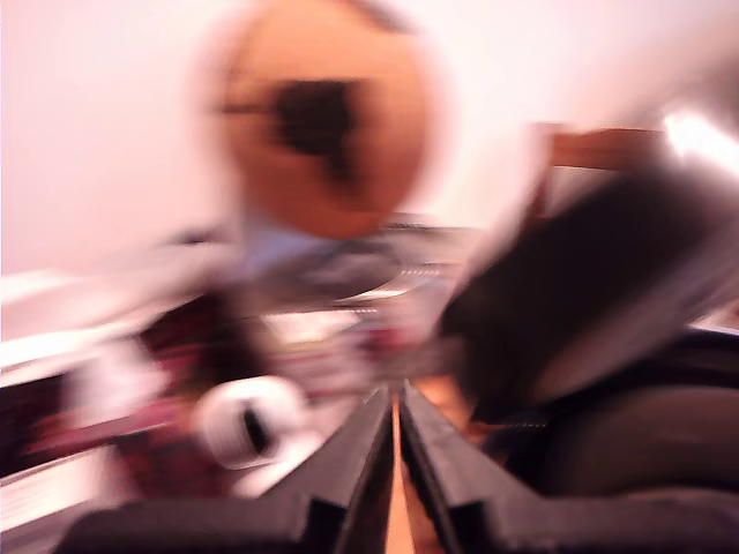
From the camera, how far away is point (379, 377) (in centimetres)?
57.5

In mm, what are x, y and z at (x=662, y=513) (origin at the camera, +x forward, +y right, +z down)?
(55, 30, 25)

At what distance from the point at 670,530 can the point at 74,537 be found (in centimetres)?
6.1

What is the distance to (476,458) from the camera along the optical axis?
9.1 centimetres

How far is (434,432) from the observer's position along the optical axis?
0.101m

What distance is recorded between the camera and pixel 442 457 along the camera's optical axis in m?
0.091

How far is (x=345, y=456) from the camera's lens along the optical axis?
93mm

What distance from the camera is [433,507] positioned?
0.277 feet

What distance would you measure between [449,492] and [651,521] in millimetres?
32

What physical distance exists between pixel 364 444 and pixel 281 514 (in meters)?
0.041

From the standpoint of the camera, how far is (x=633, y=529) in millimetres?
53

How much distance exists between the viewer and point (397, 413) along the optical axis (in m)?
0.116

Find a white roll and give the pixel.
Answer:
(248, 421)

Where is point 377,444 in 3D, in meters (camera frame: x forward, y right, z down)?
(0.098, 0.001, 0.032)
